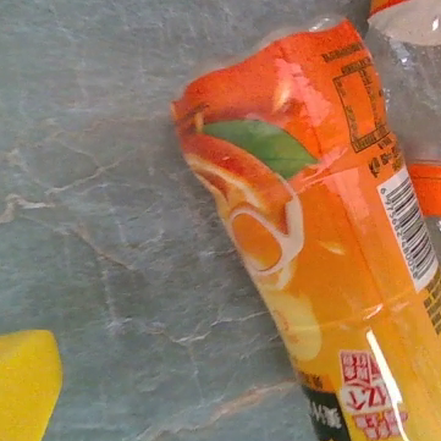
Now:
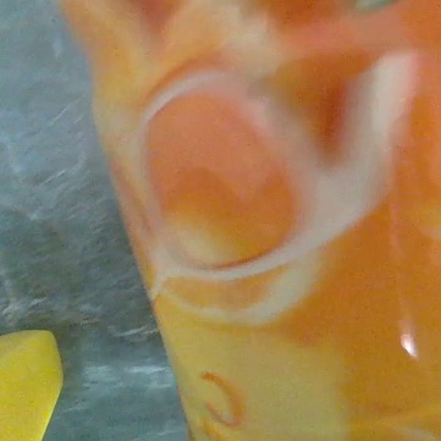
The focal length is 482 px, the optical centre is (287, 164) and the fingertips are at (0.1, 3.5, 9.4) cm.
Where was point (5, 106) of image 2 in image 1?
[120, 203]
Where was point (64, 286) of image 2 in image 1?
[144, 310]
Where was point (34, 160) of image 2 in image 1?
[133, 234]
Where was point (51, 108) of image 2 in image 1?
[146, 204]
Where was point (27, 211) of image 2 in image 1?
[127, 264]
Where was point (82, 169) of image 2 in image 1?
[161, 239]
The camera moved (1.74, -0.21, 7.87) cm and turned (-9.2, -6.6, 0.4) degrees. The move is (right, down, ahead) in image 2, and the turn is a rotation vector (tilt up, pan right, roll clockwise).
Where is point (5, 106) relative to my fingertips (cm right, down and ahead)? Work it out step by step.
Same point in image 1: (120, 203)
Lens distortion: small
With the camera's turn undone = (120, 203) rotated by (9.2, 6.6, -0.4) degrees = (180, 126)
Parallax in x = 180 - 5 = 175 px
Pixels from centre = 180 - 287 = -107 px
Depth = (focal length * move right - pixels from centre * move ahead) / parallax = (482 * 1.74 - (-107) * 7.87) / 175 = (838.68 - (-842.09)) / 175 = 1680.77 / 175 = 9.6 cm
Right of the camera = (x - centre x) * depth / focal length = (5 - 287) * 9.6 / 482 = -5.6 cm
Down from the camera = (y - centre y) * depth / focal length = (106 - 164) * 9.6 / 482 = -1.2 cm
From the fingertips = (right, down, depth) - fingertips = (-5.6, -1.2, 9.6) - (0.1, 3.5, 9.4) = (-5.7, -4.7, 0.2) cm
Would the fingertips close on that exact spot? no
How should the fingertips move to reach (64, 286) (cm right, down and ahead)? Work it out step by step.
Same point in image 1: (144, 310)
Lens distortion: small
With the camera's turn undone = (144, 310) rotated by (9.2, 6.6, -0.4) degrees = (207, 227)
Parallax in x = 207 - 64 = 143 px
Pixels from centre = 207 - 287 = -80 px
Depth = (focal length * move right - pixels from centre * move ahead) / parallax = (482 * 1.74 - (-80) * 7.87) / 143 = (838.68 - (-629.6)) / 143 = 1468.28 / 143 = 10.3 cm
Right of the camera = (x - centre x) * depth / focal length = (64 - 287) * 10.3 / 482 = -4.8 cm
Down from the camera = (y - centre y) * depth / focal length = (286 - 164) * 10.3 / 482 = 2.6 cm
From the fingertips = (right, down, depth) - fingertips = (-4.8, 2.6, 10.3) - (0.1, 3.5, 9.4) = (-4.9, -0.9, 0.9) cm
Would the fingertips close on that exact spot? maybe
